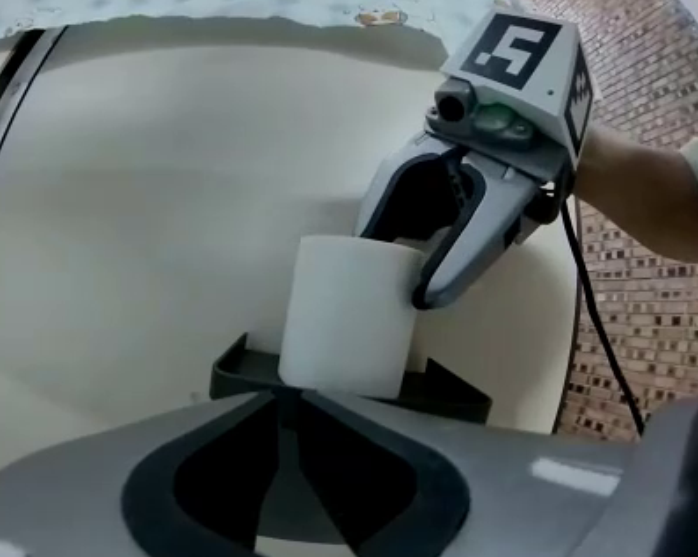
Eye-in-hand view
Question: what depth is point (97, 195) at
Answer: Roughly 20.4 centimeters.

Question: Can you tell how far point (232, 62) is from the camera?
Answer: Roughly 24.6 centimeters.

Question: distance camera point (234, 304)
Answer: Roughly 22.8 centimeters.

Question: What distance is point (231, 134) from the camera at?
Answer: Roughly 24.0 centimeters.

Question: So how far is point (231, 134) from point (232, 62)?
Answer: Roughly 11.4 centimeters.

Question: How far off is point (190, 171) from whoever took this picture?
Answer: Roughly 22.9 centimeters.

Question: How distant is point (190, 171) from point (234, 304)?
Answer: Roughly 14.9 centimeters.

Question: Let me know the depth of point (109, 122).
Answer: Roughly 21.0 centimeters.

